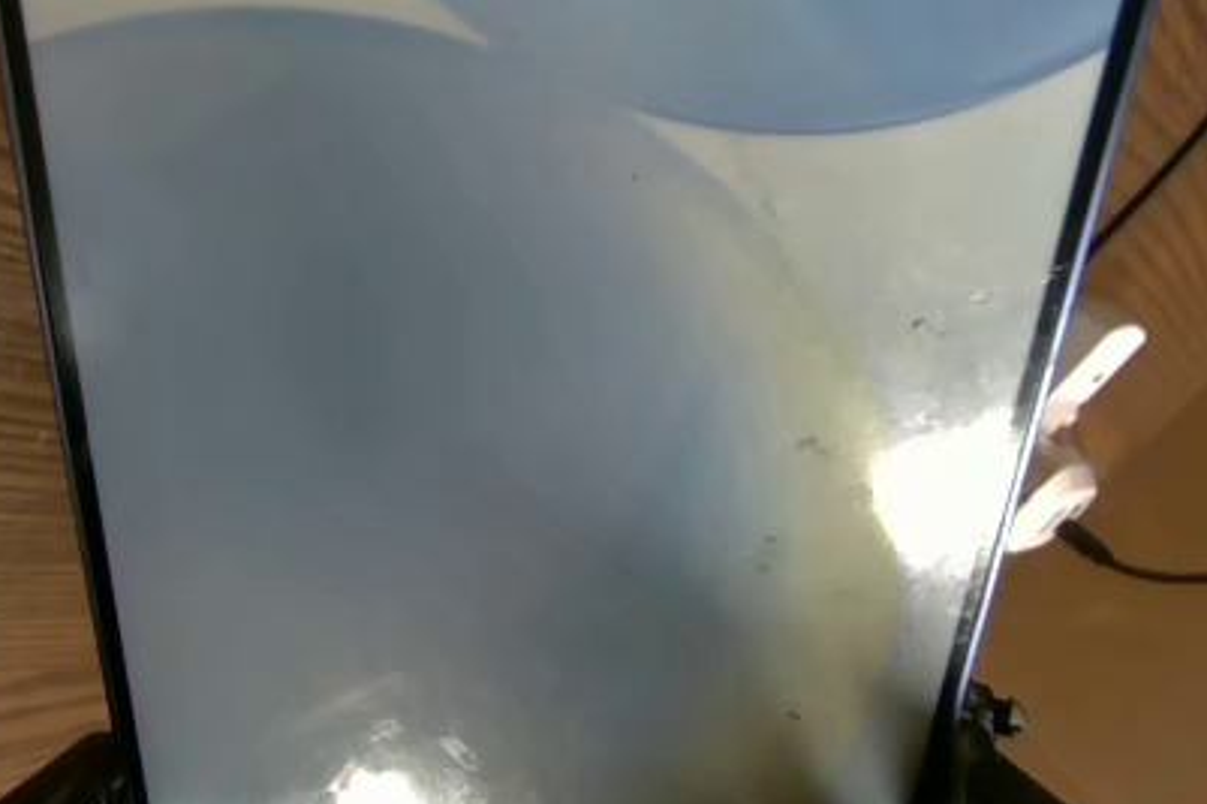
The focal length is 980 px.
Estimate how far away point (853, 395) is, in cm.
7.3
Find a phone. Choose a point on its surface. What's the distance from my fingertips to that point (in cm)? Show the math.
Where the fingertips would meet: pixel (480, 791), depth ~ 9.5 cm
Phone: pixel (564, 200), depth ~ 6.7 cm
Ahead = object depth - fingertip depth = 6.7 - 9.5 = -2.8 cm
Right of the fingertips ~ 0.6 cm
Down from the fingertips ~ -5.0 cm
Distance = sqrt(ahead**2 + right**2 + down**2) = sqrt((-2.8)**2 + 0.6**2 + (-5.0)**2) = 5.8 cm
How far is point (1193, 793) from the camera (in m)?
0.72
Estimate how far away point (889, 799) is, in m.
0.09
